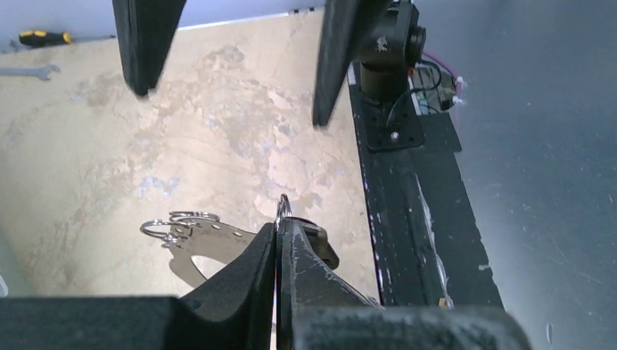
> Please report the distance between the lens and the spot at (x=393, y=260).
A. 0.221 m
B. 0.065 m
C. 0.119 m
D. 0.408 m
D.
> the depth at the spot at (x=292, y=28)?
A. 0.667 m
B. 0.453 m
A.
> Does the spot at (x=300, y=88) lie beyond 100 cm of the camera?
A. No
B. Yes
A.
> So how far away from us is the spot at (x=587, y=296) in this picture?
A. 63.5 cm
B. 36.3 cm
B.
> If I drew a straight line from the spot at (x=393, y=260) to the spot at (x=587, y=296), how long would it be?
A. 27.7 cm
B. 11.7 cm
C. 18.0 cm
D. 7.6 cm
C.
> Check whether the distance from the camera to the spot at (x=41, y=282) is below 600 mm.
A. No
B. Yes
B.
